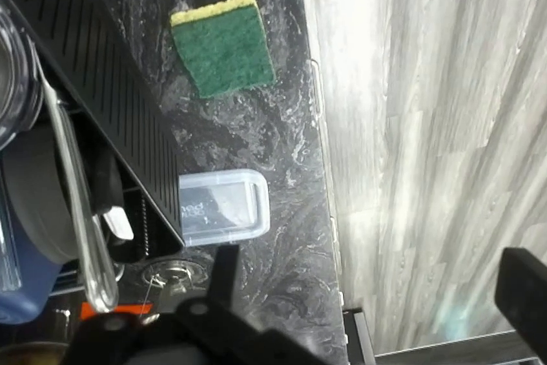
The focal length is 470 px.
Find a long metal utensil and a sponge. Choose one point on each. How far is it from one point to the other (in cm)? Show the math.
Long metal utensil: pixel (78, 192), depth ≈ 23.0 cm
Sponge: pixel (226, 52), depth ≈ 39.4 cm
Gap in the image plane ≈ 13.1 cm
Depth gap = 39.4 - 23.0 = 16.4 cm
Distance = √(gap in the image plane² + depth gap²) = √(13.1² + 16.4²) = 21.0 cm
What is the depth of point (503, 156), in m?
2.239
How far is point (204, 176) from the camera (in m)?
0.556
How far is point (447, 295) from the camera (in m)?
3.902
